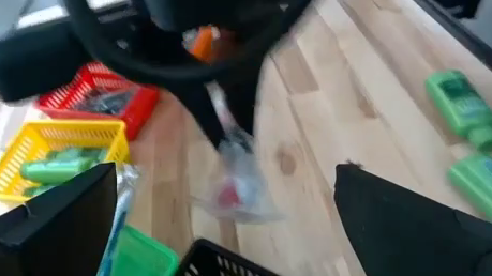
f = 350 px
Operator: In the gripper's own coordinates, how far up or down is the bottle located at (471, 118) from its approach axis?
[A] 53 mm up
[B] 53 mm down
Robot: [B] 53 mm down
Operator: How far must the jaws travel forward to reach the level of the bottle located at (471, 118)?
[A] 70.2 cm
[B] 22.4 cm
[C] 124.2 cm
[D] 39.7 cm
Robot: [B] 22.4 cm
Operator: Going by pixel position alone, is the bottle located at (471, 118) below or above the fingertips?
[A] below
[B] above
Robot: [B] above
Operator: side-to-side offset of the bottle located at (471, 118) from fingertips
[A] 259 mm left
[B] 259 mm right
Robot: [B] 259 mm right
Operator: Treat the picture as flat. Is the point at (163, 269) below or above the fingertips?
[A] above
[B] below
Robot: [B] below
